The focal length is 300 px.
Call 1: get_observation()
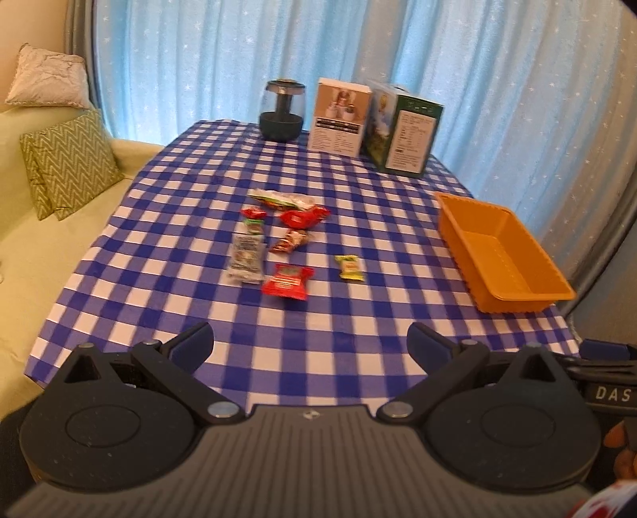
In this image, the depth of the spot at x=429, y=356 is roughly 4 inches.
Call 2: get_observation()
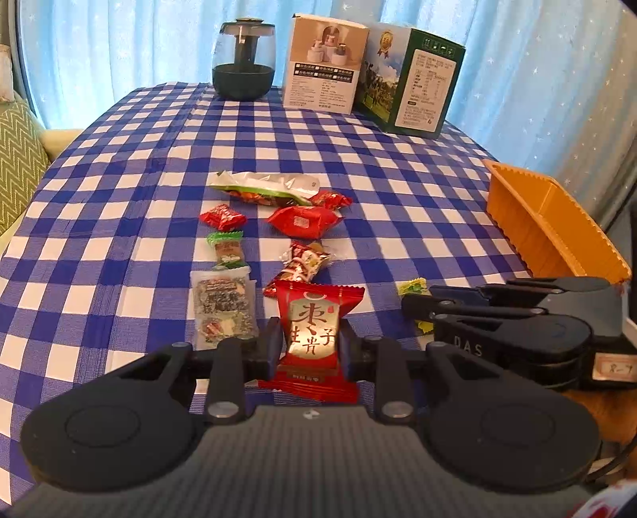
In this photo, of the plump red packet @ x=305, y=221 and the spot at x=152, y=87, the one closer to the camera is the plump red packet @ x=305, y=221.
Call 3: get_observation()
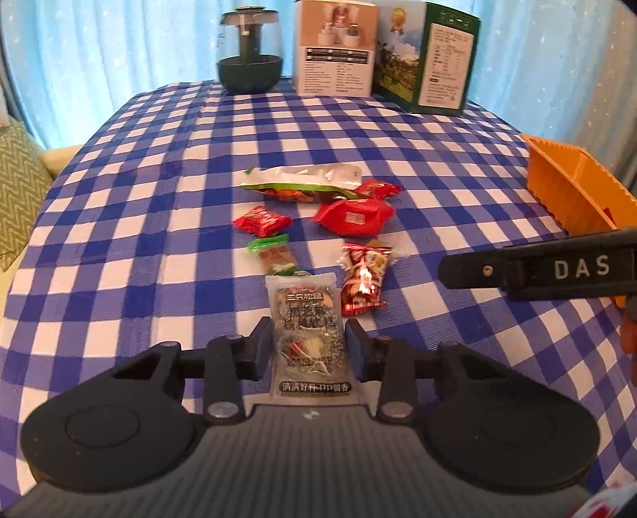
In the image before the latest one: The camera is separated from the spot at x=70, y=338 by 6 inches.
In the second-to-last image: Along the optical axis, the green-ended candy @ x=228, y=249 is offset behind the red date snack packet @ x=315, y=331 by 4 inches.
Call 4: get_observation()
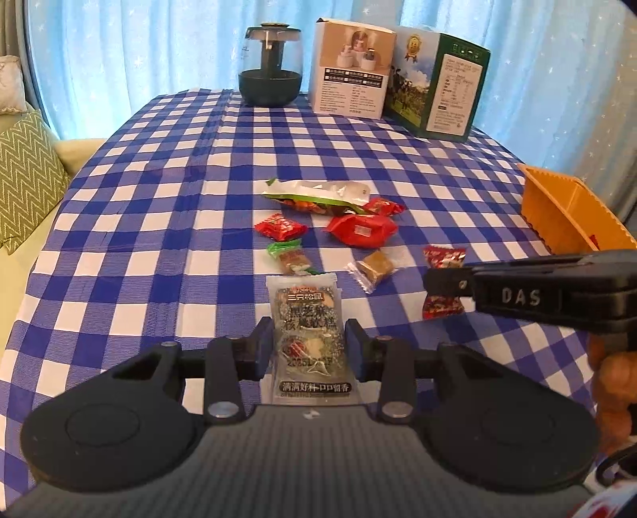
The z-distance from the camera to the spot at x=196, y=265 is 9 inches.
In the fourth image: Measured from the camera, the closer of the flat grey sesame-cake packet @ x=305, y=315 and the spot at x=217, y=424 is the spot at x=217, y=424.
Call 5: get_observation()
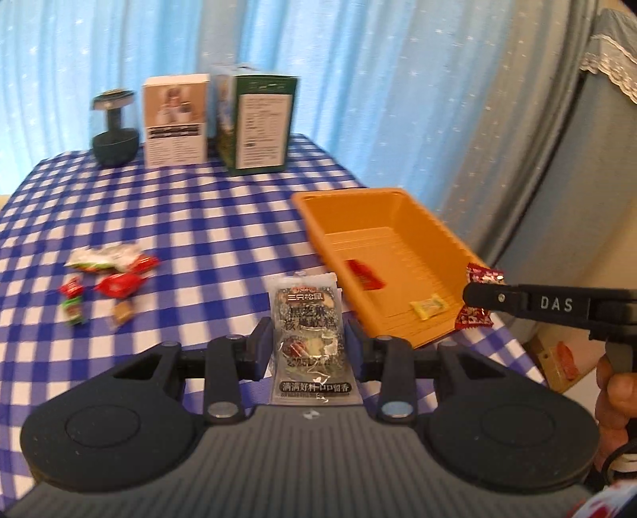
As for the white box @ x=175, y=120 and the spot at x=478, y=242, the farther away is the spot at x=478, y=242.
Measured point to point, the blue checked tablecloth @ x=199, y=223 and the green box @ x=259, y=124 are 9 inches apart.
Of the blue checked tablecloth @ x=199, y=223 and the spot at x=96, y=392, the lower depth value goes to the spot at x=96, y=392.
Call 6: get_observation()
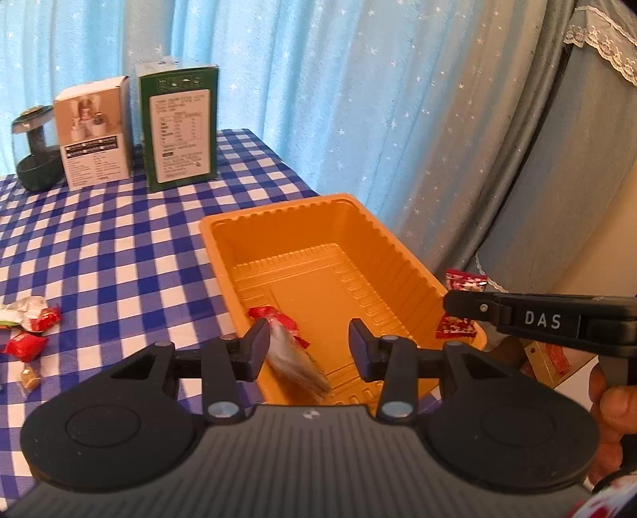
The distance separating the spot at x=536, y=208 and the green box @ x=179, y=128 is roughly 43 inches.
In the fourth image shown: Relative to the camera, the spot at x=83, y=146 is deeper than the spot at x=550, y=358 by 23 inches.
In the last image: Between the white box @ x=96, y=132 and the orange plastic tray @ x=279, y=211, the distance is 15 inches.
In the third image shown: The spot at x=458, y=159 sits 13 inches from the camera.
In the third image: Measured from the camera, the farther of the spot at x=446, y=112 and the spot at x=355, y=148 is the spot at x=446, y=112.
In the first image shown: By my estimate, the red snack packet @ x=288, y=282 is 13 inches from the camera.
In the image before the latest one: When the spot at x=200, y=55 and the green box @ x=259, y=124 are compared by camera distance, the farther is the spot at x=200, y=55.
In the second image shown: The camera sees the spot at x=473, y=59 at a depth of 26 inches.
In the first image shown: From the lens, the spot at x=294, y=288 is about 13 inches away.
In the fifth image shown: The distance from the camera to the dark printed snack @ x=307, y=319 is 6 inches.
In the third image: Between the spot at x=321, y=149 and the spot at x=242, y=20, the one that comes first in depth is the spot at x=321, y=149.
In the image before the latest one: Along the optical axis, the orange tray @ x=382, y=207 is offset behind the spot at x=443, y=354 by 16 inches.
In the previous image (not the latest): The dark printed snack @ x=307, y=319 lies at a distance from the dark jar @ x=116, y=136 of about 25 inches.
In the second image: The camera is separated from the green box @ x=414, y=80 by 17 inches.
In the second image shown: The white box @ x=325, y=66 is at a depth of 18 inches.
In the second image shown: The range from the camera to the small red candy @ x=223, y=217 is 10 inches.
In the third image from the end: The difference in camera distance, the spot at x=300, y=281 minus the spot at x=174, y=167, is -6 inches.
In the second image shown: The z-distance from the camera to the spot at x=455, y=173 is 17 inches.
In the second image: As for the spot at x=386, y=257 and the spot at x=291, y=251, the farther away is the spot at x=386, y=257.
